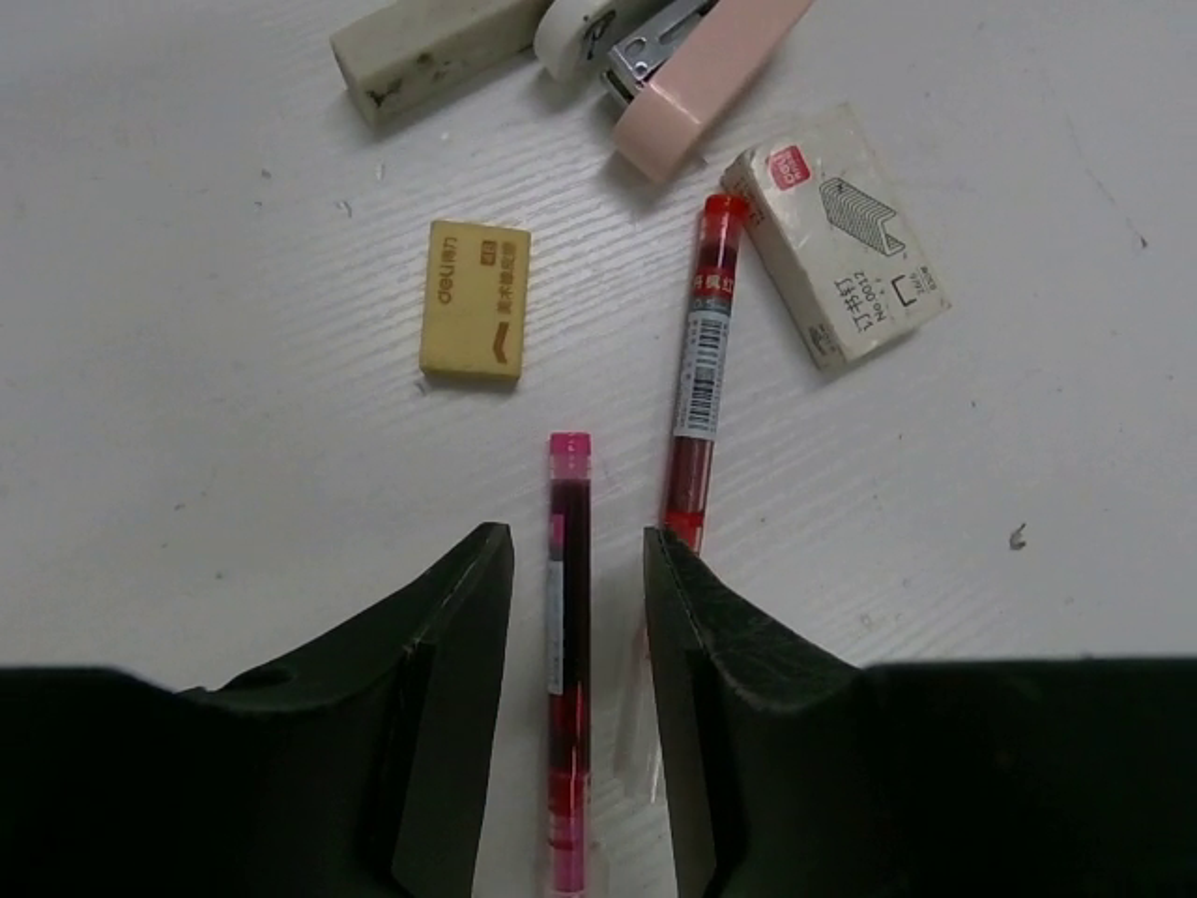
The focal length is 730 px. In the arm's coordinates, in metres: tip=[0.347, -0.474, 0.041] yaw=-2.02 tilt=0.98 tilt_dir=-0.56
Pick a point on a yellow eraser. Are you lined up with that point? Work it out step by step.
Yellow eraser: at (474, 304)
Spot straight below the gripper: (567, 537)
Error right in the picture: about -0.020 m
Error up in the picture: about 0.051 m
Picture right, in the arm's axes = (cos(yaw), sin(yaw)) = (cos(-2.02), sin(-2.02)) = (-0.434, -0.901)
Picture up, in the arm's axes = (-sin(yaw), cos(yaw)) = (0.901, -0.434)
Move = error right * picture right + error up * picture up = -0.020 * (-0.434, -0.901) + 0.051 * (0.901, -0.434) = (0.055, -0.004) m
Goal = tip + move = (0.347, -0.474) + (0.055, -0.004) = (0.402, -0.478) m
Distance to move = sqrt(0.055^2 + (-0.004)^2) = 0.055 m
Lined up (within 0.02 m)? 0.055 >= 0.02, so no
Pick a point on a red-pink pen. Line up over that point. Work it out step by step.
Red-pink pen: at (565, 655)
Spot straight below the gripper: (567, 537)
Error right in the picture: about 0.000 m
Error up in the picture: about -0.025 m
Picture right, in the arm's axes = (cos(yaw), sin(yaw)) = (cos(-2.02), sin(-2.02)) = (-0.434, -0.901)
Picture up, in the arm's axes = (-sin(yaw), cos(yaw)) = (0.901, -0.434)
Move = error right * picture right + error up * picture up = 0.000 * (-0.434, -0.901) + (-0.025) * (0.901, -0.434) = (-0.023, 0.011) m
Goal = tip + move = (0.347, -0.474) + (-0.023, 0.011) = (0.324, -0.463) m
Distance to move = sqrt((-0.023)^2 + 0.011^2) = 0.025 m
Lined up before the move (within 0.02 m)? 0.025 >= 0.02, so no
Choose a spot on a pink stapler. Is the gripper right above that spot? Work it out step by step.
Pink stapler: at (709, 79)
Spot straight below the gripper: (567, 537)
Error right in the picture: about 0.029 m
Error up in the picture: about 0.097 m
Picture right, in the arm's axes = (cos(yaw), sin(yaw)) = (cos(-2.02), sin(-2.02)) = (-0.434, -0.901)
Picture up, in the arm's axes = (-sin(yaw), cos(yaw)) = (0.901, -0.434)
Move = error right * picture right + error up * picture up = 0.029 * (-0.434, -0.901) + 0.097 * (0.901, -0.434) = (0.075, -0.068) m
Goal = tip + move = (0.347, -0.474) + (0.075, -0.068) = (0.422, -0.542) m
Distance to move = sqrt(0.075^2 + (-0.068)^2) = 0.101 m
Lined up (within 0.02 m)? 0.101 >= 0.02, so no
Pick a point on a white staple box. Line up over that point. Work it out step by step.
White staple box: at (836, 229)
Spot straight below the gripper: (567, 537)
Error right in the picture: about 0.062 m
Error up in the picture: about 0.070 m
Picture right, in the arm's axes = (cos(yaw), sin(yaw)) = (cos(-2.02), sin(-2.02)) = (-0.434, -0.901)
Picture up, in the arm's axes = (-sin(yaw), cos(yaw)) = (0.901, -0.434)
Move = error right * picture right + error up * picture up = 0.062 * (-0.434, -0.901) + 0.070 * (0.901, -0.434) = (0.036, -0.086) m
Goal = tip + move = (0.347, -0.474) + (0.036, -0.086) = (0.383, -0.560) m
Distance to move = sqrt(0.036^2 + (-0.086)^2) = 0.093 m
Lined up before the move (within 0.02 m)? 0.093 >= 0.02, so no
